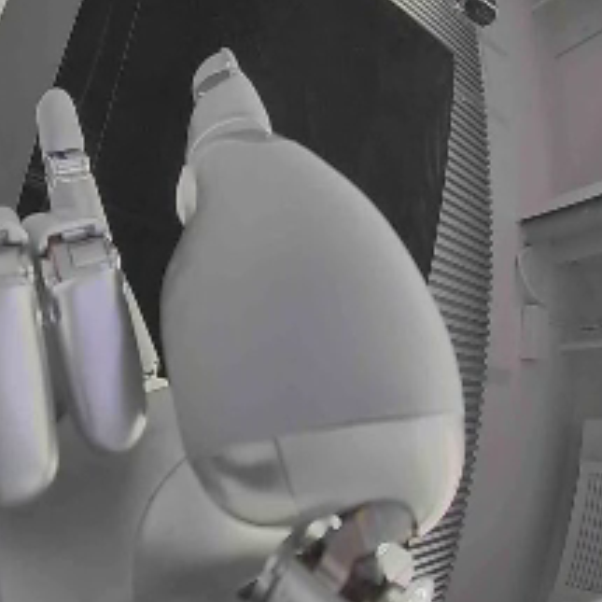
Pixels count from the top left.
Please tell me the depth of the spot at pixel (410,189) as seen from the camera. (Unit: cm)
The depth is 135.3 cm.
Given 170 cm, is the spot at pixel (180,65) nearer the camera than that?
yes
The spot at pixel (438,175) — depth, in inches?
The depth is 56.5 in.
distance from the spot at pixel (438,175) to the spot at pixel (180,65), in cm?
Straight line: 102.2 cm.
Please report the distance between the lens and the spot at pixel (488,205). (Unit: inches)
Estimated at 68.8 in.
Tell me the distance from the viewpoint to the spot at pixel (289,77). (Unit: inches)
Roughly 41.6 in.
